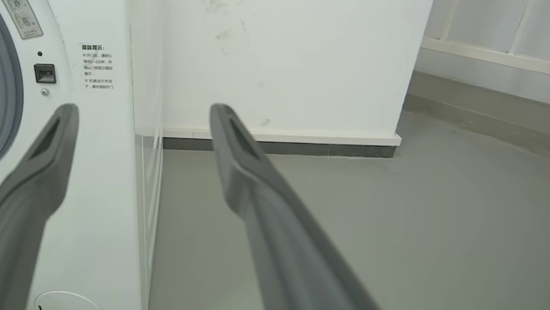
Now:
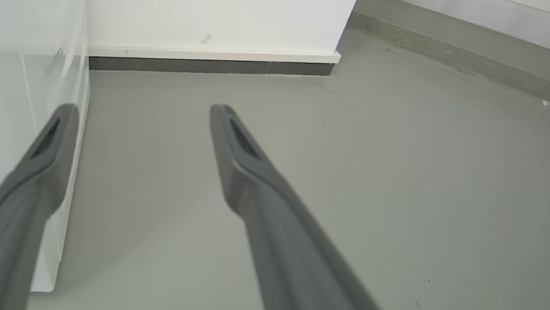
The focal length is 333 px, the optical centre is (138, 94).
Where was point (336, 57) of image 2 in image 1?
[396, 140]
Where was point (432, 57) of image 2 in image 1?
[501, 138]
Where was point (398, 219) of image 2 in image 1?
[471, 300]
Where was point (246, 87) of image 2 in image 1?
[307, 168]
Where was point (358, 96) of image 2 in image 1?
[423, 178]
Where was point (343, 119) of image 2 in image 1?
[408, 200]
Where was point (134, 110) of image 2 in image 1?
[203, 186]
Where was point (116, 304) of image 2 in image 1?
out of view
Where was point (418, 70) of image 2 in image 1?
[486, 152]
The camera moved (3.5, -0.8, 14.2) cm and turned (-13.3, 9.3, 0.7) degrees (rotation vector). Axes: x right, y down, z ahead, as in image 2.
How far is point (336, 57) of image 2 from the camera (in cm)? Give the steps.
Same point in image 1: (396, 140)
Lens distortion: too large to triangulate
Estimated depth ≈ 90.8 cm
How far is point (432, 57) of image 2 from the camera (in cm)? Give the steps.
Same point in image 1: (501, 138)
Lens distortion: too large to triangulate
Estimated depth ≈ 106.6 cm
